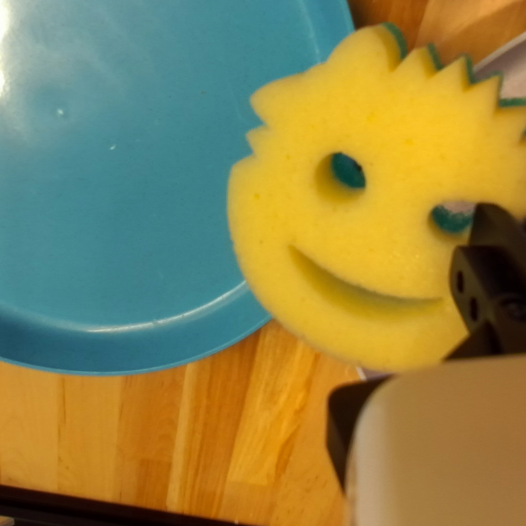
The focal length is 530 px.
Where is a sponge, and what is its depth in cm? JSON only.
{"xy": [392, 141], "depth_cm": 14.6}
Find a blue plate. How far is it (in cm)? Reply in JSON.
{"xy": [34, 114], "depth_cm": 22.6}
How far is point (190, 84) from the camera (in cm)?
21.8
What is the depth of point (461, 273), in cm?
14.3
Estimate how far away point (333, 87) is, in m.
0.146
